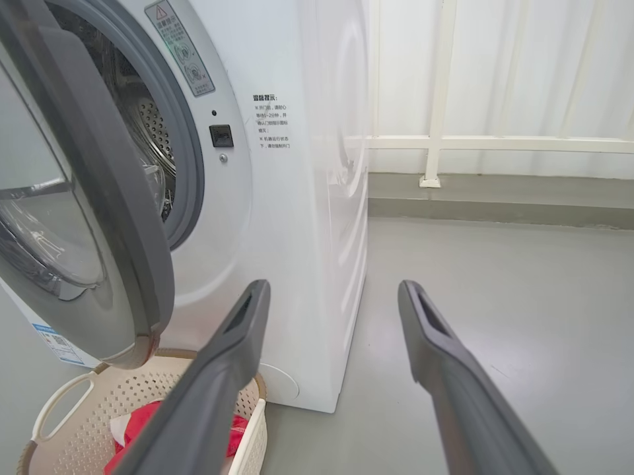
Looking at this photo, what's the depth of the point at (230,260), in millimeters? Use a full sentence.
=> The point at (230,260) appears at a camera distance of 409 millimeters.
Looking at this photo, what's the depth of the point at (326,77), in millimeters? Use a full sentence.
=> The point at (326,77) appears at a camera distance of 341 millimeters.
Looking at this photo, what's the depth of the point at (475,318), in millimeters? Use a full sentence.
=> The point at (475,318) appears at a camera distance of 708 millimeters.
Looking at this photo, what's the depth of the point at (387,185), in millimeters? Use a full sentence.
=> The point at (387,185) appears at a camera distance of 1262 millimeters.
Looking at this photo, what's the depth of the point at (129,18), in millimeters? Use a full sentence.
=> The point at (129,18) appears at a camera distance of 304 millimeters.
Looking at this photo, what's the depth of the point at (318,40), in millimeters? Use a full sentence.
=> The point at (318,40) appears at a camera distance of 304 millimeters.
